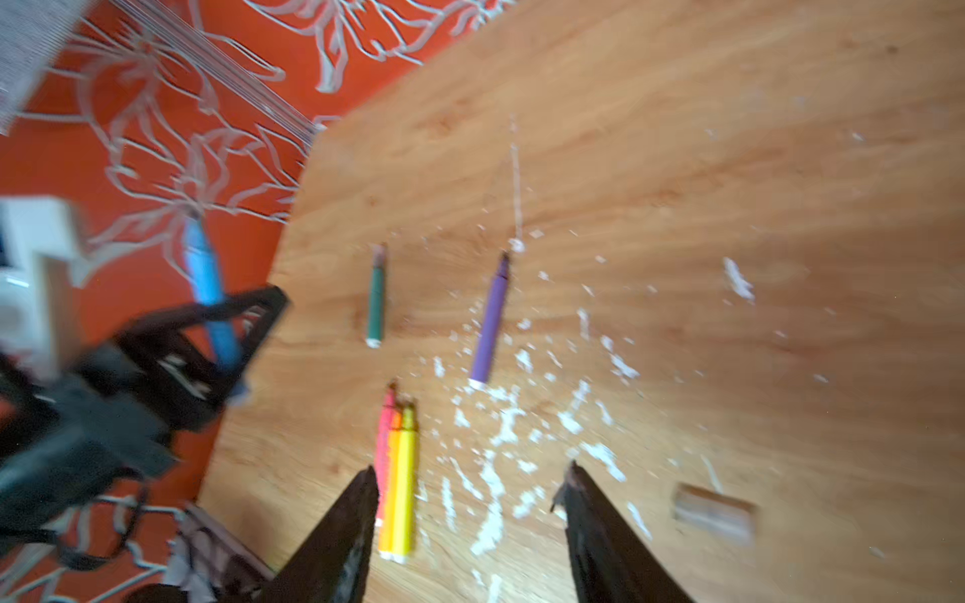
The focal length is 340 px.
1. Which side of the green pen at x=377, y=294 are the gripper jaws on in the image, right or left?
right
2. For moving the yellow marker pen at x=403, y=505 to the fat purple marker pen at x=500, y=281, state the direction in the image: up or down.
up
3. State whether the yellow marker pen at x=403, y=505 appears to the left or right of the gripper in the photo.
left
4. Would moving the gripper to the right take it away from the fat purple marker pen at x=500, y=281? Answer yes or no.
No.
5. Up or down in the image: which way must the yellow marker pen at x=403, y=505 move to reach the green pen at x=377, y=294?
up
